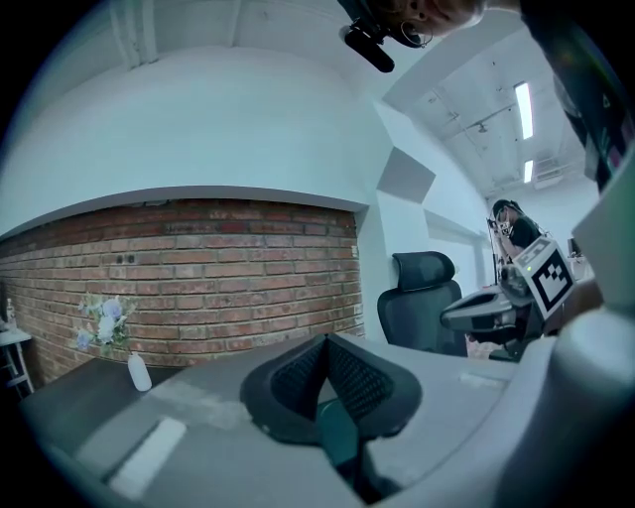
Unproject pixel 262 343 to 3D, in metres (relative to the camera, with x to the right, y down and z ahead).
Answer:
(-0.228, 0.351, 0.523)

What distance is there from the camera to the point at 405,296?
0.51 m

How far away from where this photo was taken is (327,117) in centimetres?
66.2

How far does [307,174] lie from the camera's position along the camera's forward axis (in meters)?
0.56

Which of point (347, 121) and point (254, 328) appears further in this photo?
point (347, 121)

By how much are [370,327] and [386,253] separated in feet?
1.24

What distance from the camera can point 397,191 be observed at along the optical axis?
681 mm

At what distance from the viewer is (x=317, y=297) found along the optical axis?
0.65 m

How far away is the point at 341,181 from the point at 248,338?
766 mm

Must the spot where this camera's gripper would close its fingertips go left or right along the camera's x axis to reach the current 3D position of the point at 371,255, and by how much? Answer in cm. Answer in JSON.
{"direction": "right", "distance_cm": 23.5}

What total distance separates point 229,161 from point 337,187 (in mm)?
438

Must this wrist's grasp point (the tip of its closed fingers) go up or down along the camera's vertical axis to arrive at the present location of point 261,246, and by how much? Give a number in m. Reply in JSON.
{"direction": "up", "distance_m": 0.090}

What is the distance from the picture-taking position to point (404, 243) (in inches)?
25.75

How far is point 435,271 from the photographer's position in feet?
1.80

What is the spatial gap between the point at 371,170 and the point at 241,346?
95.0 centimetres

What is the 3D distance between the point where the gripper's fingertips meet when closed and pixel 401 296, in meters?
0.51

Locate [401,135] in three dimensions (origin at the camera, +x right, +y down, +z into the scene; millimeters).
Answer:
(404, -598, 570)

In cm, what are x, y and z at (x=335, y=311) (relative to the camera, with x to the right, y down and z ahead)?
(7.4, 26.0, 67.2)

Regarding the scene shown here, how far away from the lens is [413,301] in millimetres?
513

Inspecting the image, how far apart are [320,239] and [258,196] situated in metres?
0.33

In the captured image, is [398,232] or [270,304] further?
[398,232]

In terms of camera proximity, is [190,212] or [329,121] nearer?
[190,212]

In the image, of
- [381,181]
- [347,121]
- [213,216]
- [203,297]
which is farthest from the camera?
[347,121]

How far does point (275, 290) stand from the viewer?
1.895 feet

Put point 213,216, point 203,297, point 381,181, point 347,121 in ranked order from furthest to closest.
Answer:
point 347,121, point 381,181, point 213,216, point 203,297

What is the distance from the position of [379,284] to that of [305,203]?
19.00 inches

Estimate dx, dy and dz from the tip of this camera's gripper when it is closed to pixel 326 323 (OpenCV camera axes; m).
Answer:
(0.023, 0.258, 0.535)
